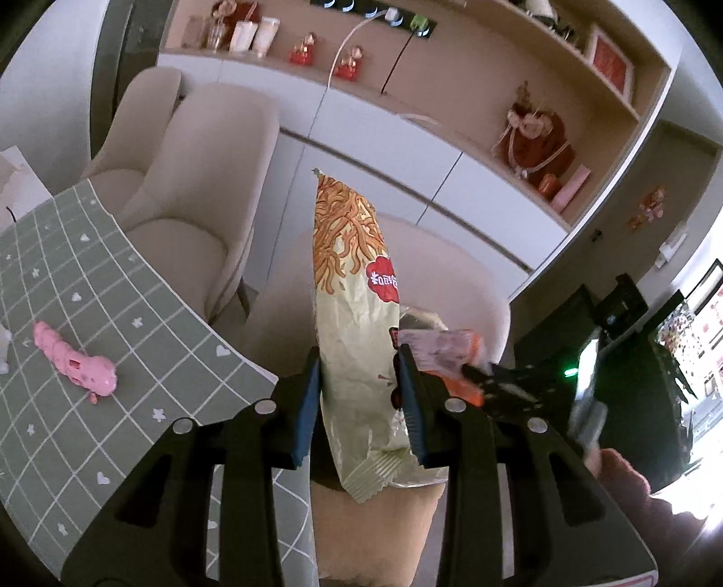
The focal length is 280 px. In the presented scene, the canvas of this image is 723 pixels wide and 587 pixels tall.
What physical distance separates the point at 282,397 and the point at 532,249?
34.50 inches

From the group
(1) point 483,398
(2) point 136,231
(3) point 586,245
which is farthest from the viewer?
(3) point 586,245

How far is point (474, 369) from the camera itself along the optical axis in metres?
0.29

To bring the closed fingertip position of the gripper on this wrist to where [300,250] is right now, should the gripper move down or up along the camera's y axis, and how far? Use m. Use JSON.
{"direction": "up", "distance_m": 0.080}

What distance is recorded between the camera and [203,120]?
58.3 cm

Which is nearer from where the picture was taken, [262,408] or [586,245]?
[262,408]

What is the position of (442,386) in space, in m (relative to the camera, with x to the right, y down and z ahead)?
(0.029, 0.034, 0.089)

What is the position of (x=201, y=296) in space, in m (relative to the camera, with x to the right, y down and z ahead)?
(-0.425, 0.024, 0.666)

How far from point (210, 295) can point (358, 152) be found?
57.1 centimetres

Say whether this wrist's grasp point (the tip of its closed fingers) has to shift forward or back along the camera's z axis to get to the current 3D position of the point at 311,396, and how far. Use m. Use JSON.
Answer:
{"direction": "back", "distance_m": 0.037}

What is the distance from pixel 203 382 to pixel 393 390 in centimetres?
21.5

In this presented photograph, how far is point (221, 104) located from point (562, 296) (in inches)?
104.02

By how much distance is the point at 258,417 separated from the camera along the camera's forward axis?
2.89 inches

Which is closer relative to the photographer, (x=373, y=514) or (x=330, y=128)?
(x=373, y=514)

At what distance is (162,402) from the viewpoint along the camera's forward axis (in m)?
0.20

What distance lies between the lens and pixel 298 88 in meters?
0.64

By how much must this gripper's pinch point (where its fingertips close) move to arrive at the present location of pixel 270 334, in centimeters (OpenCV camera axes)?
(-11.5, 2.7, 21.9)

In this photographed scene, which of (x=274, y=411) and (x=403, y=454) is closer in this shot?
(x=274, y=411)

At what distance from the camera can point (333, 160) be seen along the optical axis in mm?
767

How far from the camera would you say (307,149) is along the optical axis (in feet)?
2.51

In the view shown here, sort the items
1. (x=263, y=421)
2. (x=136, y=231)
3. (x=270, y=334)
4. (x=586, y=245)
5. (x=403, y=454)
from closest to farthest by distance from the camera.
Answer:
(x=263, y=421)
(x=403, y=454)
(x=270, y=334)
(x=136, y=231)
(x=586, y=245)

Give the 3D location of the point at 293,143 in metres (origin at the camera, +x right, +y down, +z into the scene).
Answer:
(-0.202, -0.448, 0.762)

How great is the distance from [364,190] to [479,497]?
833mm

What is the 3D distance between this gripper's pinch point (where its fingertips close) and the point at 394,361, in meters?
0.03

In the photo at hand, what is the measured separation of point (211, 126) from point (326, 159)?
36.3 cm

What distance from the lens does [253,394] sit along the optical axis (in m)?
0.25

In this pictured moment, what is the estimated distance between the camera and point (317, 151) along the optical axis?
76.3 cm
